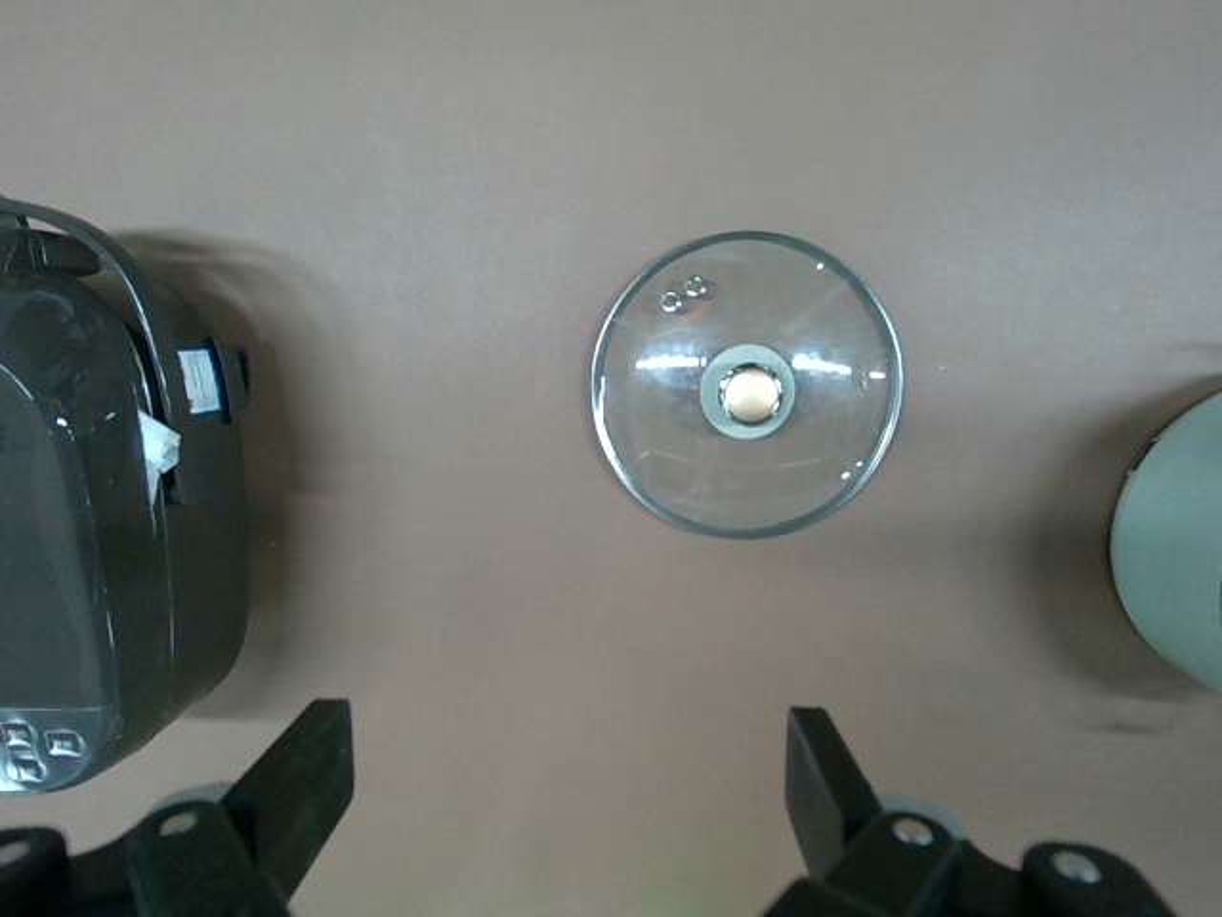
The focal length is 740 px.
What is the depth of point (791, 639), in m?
0.62
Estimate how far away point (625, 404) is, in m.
0.59
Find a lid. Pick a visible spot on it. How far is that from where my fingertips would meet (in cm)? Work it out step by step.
Where the fingertips would meet: pixel (570, 746), depth ≈ 16.4 cm
Lid: pixel (749, 371), depth ≈ 52.9 cm
Ahead = object depth − fingertip depth = 52.9 − 16.4 = 36.5 cm
Right of the fingertips ≈ 10.5 cm
Down from the fingertips ≈ -13.0 cm
Straight-line distance = √(ahead² + right² + down²) = √(36.5² + 10.5² + (-13.0)²) = 40.1 cm
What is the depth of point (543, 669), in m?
0.63
